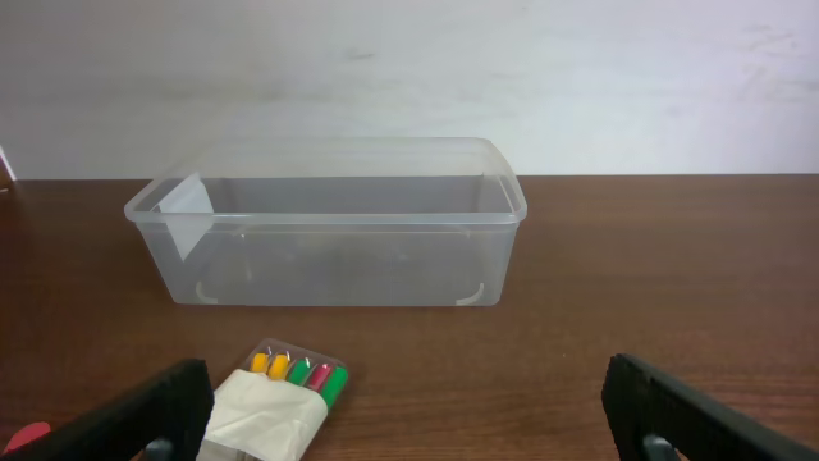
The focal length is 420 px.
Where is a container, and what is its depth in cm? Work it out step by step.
Pixel: (346, 222)
Endpoints: (135, 222), (518, 222)
Size in the image = 518 - 135 = 383 px
Actual size ~ 29.4 cm
Depth = focal length * actual size / size in the image = 420 * 29.4 / 383 = 32.2 cm
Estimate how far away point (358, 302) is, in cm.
37.0
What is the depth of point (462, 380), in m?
0.303
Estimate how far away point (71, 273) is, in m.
0.413
